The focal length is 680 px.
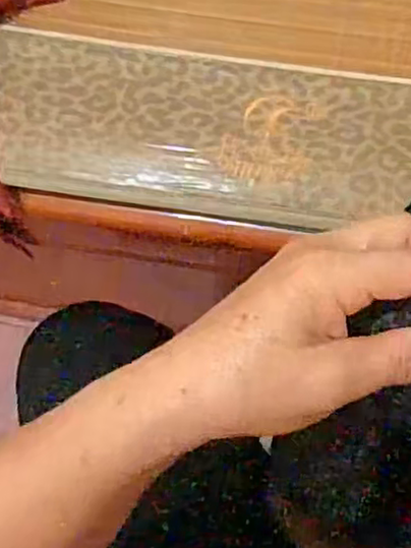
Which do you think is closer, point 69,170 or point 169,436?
point 169,436

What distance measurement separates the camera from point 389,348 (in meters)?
0.257

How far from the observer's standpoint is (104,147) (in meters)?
0.550

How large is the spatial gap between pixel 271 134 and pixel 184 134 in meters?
0.069

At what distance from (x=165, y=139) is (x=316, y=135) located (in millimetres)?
120

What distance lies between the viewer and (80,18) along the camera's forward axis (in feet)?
1.911

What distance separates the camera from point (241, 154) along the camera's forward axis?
524mm

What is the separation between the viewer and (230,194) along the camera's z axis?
523 mm

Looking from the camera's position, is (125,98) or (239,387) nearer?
(239,387)

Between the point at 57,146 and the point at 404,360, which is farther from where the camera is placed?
the point at 57,146

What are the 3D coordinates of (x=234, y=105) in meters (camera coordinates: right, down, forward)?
(0.024, -0.135, 0.538)

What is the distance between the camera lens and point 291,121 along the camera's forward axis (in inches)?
20.56

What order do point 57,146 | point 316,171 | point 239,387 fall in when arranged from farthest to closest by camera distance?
1. point 57,146
2. point 316,171
3. point 239,387

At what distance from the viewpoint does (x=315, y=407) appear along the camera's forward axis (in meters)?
0.249

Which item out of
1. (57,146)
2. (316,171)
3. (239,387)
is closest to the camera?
(239,387)

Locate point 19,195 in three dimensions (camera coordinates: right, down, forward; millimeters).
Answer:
(-145, -64, 571)

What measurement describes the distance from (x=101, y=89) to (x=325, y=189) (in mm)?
203

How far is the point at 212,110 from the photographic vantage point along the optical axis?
541 mm

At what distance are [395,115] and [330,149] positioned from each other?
2.42 inches

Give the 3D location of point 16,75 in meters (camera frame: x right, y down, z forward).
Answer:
(-0.150, -0.162, 0.579)

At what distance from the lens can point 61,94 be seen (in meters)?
0.572

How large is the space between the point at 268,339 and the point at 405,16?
404 mm

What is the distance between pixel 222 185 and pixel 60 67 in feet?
0.568
